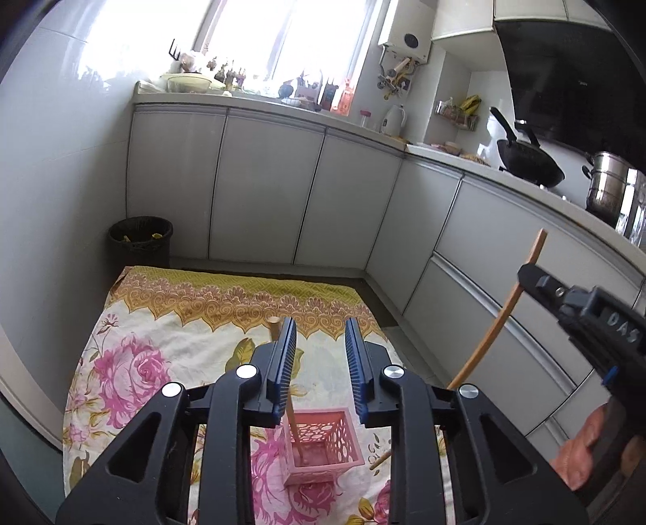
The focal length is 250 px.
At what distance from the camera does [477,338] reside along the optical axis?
2.204ft

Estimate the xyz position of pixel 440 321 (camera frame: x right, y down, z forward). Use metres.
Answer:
(0.434, 0.212, 0.836)

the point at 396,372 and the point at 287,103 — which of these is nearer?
the point at 396,372

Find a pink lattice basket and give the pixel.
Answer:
(323, 473)

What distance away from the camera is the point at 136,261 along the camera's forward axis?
62.5 centimetres

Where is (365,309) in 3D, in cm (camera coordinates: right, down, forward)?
(10.7, 11.3, 61.3)

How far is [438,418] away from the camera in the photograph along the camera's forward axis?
66 millimetres

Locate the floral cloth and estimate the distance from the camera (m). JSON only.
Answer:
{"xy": [162, 343], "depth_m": 0.346}

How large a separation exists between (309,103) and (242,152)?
0.620m

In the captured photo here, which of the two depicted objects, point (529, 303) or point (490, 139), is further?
point (490, 139)

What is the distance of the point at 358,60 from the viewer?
1238 mm

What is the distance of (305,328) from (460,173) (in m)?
0.757

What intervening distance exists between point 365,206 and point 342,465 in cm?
108.3

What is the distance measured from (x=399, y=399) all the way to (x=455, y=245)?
33.73 inches

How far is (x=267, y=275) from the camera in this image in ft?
3.839

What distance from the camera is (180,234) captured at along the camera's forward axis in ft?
3.042

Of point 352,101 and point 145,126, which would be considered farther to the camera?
point 352,101

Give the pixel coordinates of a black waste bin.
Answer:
[139, 238]

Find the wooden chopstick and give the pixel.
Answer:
[275,324]

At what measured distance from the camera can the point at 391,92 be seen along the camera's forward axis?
4.401 ft

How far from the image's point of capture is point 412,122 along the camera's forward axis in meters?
1.351
